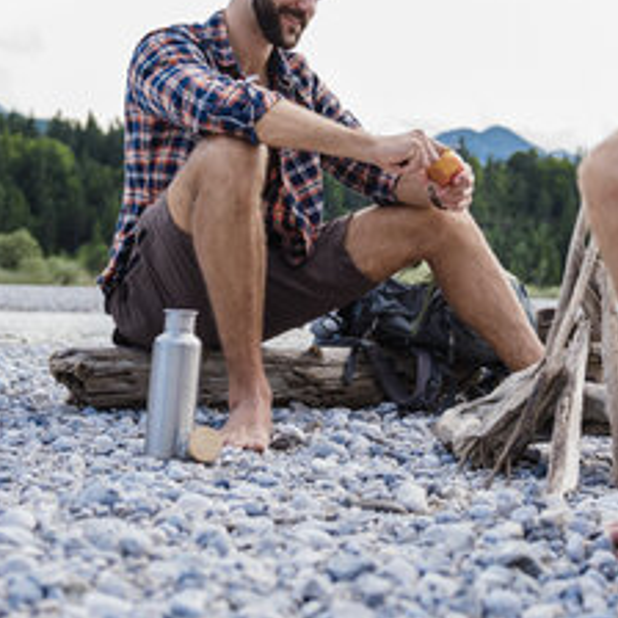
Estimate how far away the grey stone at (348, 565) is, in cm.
260.2
